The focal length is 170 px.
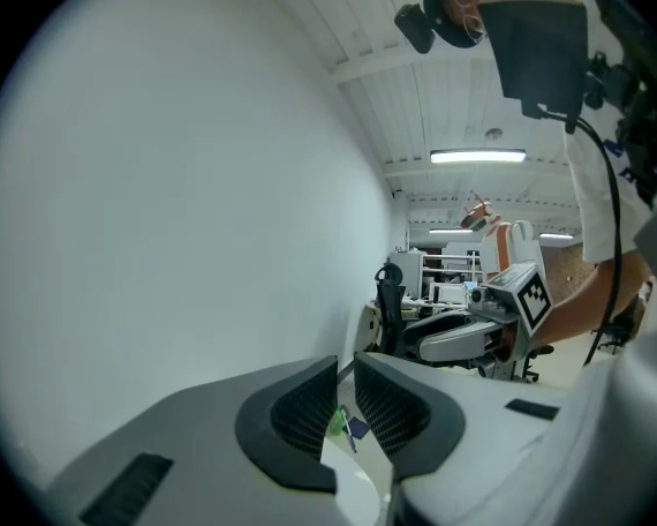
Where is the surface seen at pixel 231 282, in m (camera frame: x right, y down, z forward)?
(-0.389, 0.073, 0.655)

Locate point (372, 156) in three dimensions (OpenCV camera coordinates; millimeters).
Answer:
(576, -1456, 2121)

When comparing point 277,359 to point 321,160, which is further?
point 321,160

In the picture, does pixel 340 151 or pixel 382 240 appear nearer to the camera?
pixel 340 151

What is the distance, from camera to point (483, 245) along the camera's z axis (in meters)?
0.86

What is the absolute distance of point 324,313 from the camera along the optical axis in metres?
1.22

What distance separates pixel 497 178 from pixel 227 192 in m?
3.67

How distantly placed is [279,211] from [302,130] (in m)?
0.58

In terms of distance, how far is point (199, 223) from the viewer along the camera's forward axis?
54.4cm

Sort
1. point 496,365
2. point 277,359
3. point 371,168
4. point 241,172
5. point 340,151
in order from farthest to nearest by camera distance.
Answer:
point 371,168 → point 340,151 → point 277,359 → point 241,172 → point 496,365

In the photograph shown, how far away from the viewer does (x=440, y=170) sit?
208.5 centimetres

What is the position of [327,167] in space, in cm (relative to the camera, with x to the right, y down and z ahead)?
(-1.3, -71.2, 122.2)

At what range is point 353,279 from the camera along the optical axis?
5.382 ft

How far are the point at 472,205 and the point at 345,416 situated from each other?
4.45 metres

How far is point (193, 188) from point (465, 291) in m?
2.49

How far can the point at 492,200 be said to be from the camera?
2645mm

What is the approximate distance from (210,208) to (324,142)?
993 mm

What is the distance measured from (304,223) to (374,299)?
61.28 inches

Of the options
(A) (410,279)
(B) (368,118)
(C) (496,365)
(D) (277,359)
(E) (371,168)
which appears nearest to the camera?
(C) (496,365)

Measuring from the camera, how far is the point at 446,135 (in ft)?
5.36

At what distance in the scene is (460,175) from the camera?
7.558 ft

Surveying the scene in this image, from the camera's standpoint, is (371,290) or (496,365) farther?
(371,290)

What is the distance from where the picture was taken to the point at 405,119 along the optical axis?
1597 mm
